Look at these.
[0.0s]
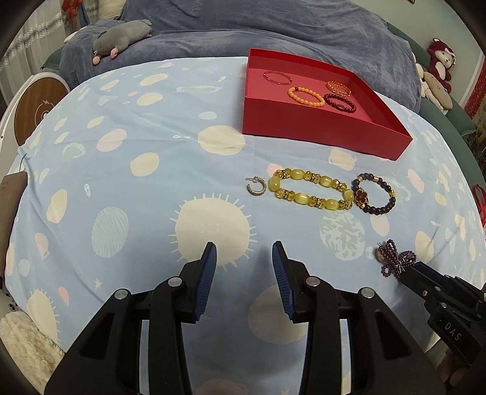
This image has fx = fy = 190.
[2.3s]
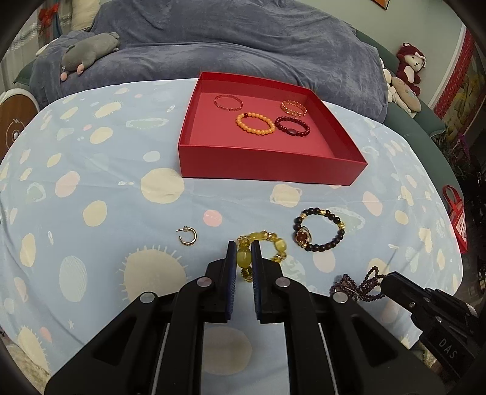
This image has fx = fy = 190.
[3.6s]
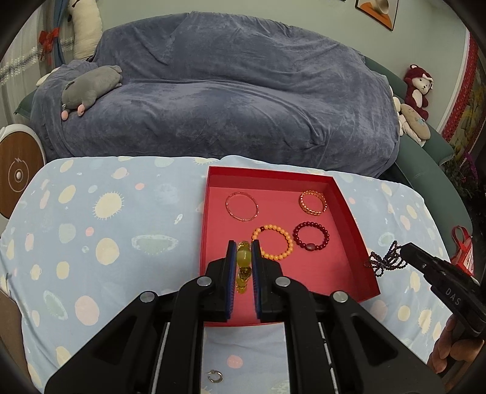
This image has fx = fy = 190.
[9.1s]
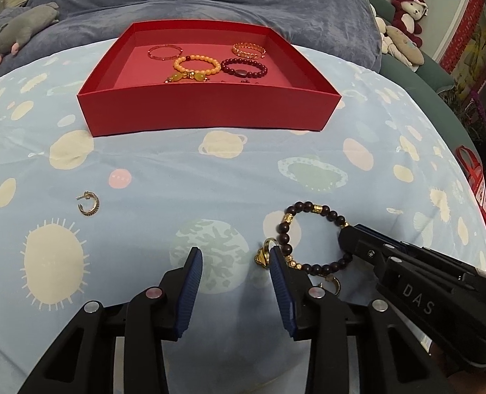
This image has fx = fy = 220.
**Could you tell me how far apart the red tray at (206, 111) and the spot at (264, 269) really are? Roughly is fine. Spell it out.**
Thirteen centimetres

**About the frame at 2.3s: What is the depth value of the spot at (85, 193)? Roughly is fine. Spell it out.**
Seventeen centimetres

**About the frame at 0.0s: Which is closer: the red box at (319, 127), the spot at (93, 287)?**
The spot at (93, 287)

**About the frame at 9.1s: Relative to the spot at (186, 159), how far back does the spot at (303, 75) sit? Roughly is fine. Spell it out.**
Seven centimetres

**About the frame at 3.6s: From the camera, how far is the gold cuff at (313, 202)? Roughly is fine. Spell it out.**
Thirty-five centimetres

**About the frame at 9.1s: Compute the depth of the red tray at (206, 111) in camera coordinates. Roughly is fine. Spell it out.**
Seventeen centimetres

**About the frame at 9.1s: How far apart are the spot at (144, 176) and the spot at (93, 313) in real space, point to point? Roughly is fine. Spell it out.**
Eleven centimetres

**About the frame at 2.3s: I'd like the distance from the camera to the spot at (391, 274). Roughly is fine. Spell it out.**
Eleven centimetres

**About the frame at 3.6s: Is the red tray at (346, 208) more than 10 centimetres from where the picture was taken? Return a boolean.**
True

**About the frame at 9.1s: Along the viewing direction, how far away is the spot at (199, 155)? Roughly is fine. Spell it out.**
Seventeen centimetres

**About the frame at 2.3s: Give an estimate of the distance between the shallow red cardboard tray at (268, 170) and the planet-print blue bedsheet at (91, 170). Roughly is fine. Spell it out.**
Twenty-three centimetres

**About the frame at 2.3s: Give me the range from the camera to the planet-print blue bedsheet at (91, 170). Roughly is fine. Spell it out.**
Nineteen centimetres

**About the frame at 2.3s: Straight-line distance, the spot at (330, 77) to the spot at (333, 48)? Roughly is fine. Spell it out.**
Thirty-seven centimetres

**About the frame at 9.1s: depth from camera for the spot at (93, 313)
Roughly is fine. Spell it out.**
Six centimetres

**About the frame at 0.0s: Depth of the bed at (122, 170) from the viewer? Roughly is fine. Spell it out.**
Seventeen centimetres

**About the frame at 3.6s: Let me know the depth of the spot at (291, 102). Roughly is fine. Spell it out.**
Eighty-two centimetres

